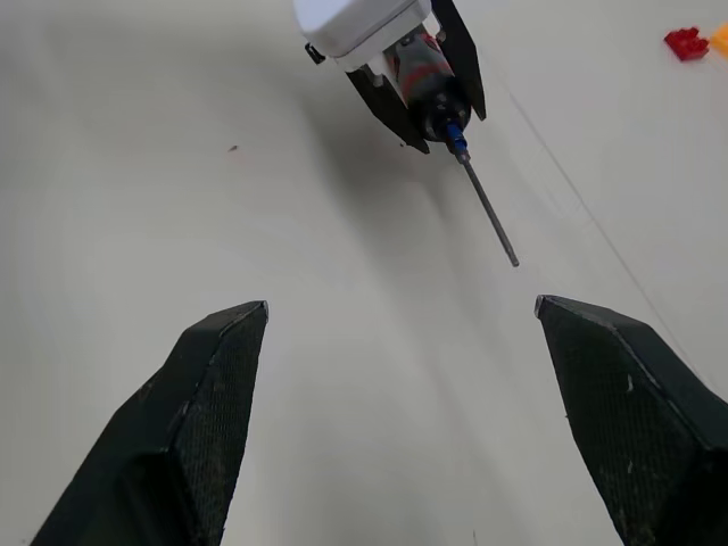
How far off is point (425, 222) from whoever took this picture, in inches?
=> 11.8
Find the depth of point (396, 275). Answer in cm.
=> 27.8
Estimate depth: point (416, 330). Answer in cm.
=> 26.3
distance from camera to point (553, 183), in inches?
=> 13.6
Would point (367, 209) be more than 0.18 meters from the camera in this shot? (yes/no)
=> Yes.
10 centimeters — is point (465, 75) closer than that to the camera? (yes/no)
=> No.
